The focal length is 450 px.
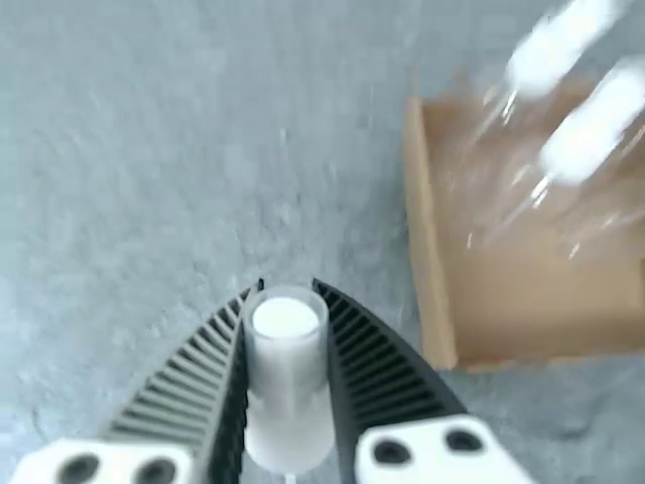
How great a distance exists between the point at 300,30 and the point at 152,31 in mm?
132

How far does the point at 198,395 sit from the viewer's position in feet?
0.30

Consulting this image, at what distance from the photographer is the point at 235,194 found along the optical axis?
354mm

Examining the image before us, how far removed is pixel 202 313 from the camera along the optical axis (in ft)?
1.05

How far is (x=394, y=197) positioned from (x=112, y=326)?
22.5 cm

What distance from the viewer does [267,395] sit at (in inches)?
4.53

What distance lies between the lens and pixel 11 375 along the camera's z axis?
12.24 inches

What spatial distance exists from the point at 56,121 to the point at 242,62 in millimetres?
161

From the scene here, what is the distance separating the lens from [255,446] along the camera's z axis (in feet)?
0.41

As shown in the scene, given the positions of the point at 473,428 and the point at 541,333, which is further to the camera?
the point at 541,333

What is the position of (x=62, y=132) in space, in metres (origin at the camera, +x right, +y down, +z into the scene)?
(-0.212, -0.092, 0.374)

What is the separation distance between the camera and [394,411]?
0.09m

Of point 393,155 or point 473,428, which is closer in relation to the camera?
point 473,428

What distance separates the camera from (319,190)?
0.35m

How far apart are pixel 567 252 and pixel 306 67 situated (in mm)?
252

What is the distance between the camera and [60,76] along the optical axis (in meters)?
0.39

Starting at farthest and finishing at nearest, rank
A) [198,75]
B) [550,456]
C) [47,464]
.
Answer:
[198,75], [550,456], [47,464]

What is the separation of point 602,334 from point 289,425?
26.3 centimetres

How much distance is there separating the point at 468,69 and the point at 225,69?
20.5 centimetres

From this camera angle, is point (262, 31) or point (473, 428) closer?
point (473, 428)

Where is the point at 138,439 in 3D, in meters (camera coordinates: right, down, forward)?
(-0.033, 0.035, 0.081)

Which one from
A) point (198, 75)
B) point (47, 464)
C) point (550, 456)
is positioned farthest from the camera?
point (198, 75)

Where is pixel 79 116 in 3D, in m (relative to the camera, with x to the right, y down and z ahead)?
(-0.201, -0.107, 0.379)
